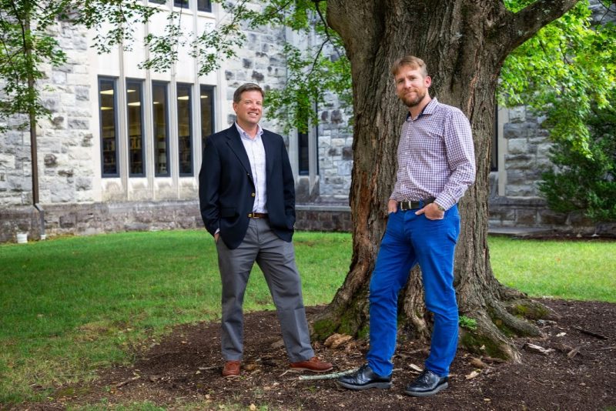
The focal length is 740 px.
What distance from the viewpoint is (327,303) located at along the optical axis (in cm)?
803

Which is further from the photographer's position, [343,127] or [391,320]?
[343,127]

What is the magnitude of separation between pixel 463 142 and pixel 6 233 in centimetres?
1330

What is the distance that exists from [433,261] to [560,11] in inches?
102

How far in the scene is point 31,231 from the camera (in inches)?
623

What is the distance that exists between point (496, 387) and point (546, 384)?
1.14 ft

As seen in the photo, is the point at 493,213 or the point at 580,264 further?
the point at 493,213

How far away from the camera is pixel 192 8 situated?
62.0 ft

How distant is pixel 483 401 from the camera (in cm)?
435

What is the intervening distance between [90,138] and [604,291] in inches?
477

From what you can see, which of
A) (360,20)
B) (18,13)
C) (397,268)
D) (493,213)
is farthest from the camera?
(493,213)

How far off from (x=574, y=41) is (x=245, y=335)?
6988mm

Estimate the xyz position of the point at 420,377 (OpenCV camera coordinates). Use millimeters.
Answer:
(678, 1042, 4473)

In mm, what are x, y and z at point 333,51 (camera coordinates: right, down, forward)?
(647, -3989, 19094)

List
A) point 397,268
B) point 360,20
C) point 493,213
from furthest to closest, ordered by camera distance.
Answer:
point 493,213 > point 360,20 > point 397,268

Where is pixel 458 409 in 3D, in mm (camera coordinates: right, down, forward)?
(864, 1169, 4242)

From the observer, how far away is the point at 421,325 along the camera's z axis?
17.8 ft

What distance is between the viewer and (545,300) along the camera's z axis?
7.64 metres

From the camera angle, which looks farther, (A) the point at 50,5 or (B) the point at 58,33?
(B) the point at 58,33

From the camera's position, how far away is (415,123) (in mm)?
4520

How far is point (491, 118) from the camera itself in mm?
5742

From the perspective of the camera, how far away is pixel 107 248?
13.9 meters

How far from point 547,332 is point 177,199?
13752 mm
